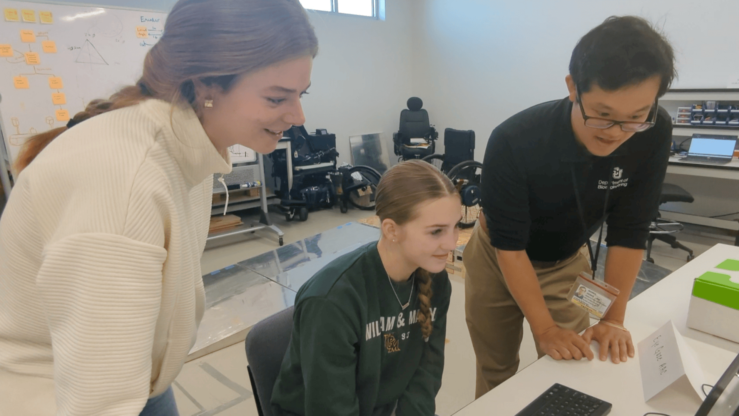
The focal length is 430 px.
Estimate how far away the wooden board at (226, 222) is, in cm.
415.6
